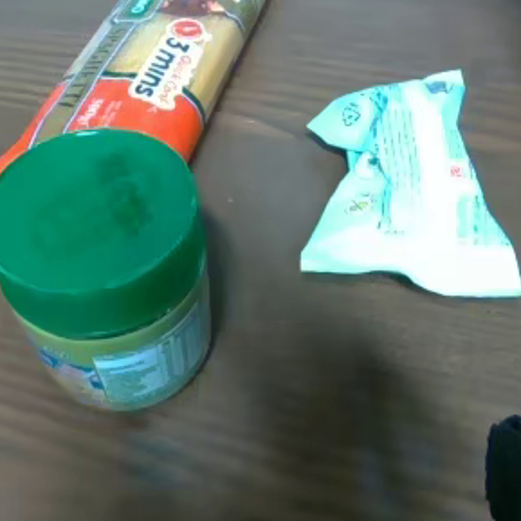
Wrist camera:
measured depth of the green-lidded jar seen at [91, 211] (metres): 0.171
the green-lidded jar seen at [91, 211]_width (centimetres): 6.0
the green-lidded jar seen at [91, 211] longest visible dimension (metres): 0.098
